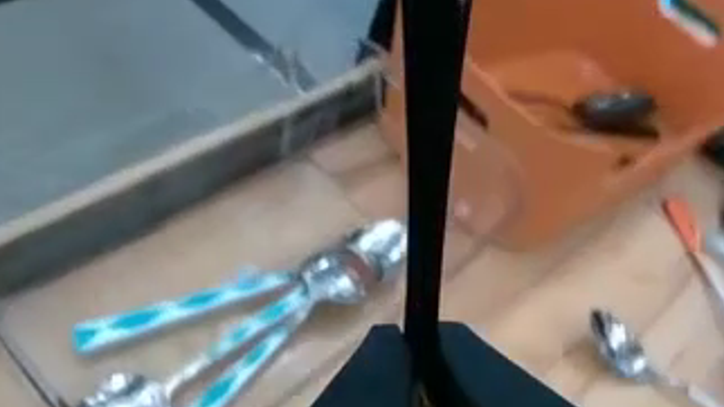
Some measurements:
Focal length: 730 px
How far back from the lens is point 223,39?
187.4 centimetres

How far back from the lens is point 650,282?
50.7 centimetres

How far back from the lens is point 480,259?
48.2 centimetres

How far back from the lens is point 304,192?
48.2 centimetres

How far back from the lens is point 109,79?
168.0 centimetres

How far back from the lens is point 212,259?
42.8 centimetres

